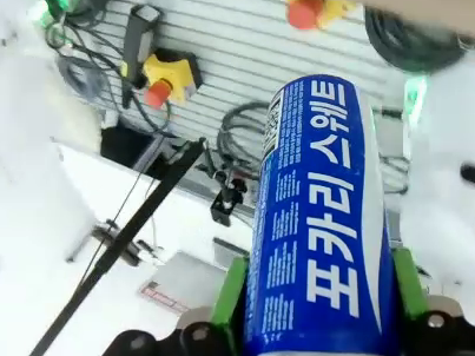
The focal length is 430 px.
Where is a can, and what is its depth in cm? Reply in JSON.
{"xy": [320, 333], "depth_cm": 9.3}
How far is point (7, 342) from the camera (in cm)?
188.6
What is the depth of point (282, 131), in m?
0.141
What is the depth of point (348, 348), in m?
0.092
